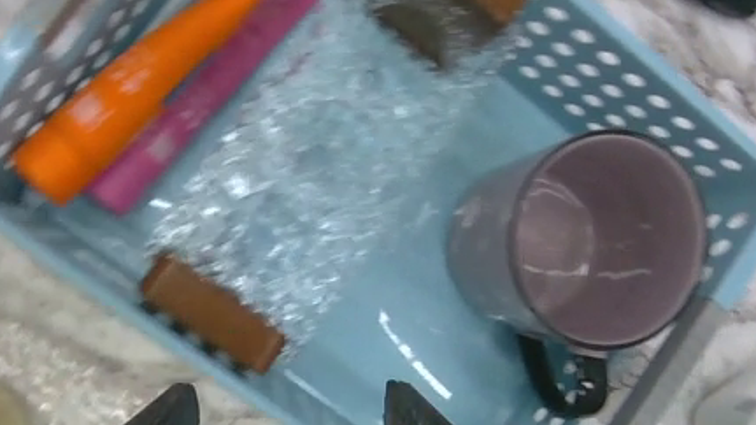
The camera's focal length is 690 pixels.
Does the right half of the photo contain less or more of the toothpaste than the left half?

less

Relative to the pink strip, is the camera's pointing error a leftward one?

no

On a mirror-reversed display of this view, which side of the purple cup would the pink strip show up on, left or right?

right

If this photo were mirrored by mistake, on which side of the purple cup would the toothpaste appear, right or left?

right

